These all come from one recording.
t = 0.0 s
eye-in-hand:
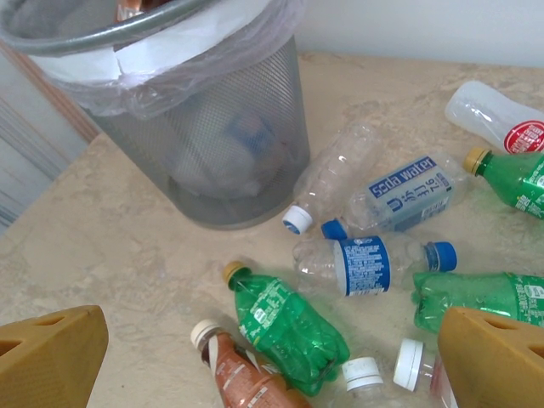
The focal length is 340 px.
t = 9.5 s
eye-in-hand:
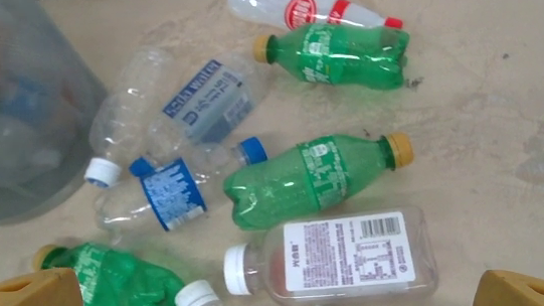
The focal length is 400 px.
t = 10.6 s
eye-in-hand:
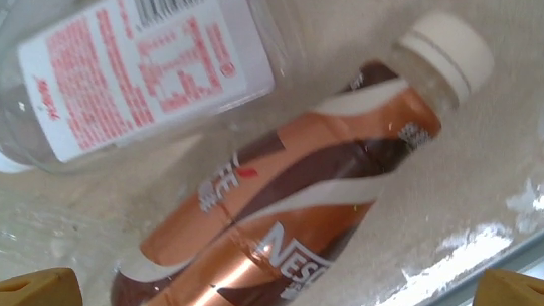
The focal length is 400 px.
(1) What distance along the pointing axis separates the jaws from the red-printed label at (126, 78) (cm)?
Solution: approx. 7.6 cm
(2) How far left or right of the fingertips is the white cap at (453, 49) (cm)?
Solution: 6.0 cm to the right
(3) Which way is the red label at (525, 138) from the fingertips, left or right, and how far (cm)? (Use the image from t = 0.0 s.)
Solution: 28.0 cm to the right
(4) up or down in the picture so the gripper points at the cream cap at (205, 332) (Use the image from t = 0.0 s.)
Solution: down
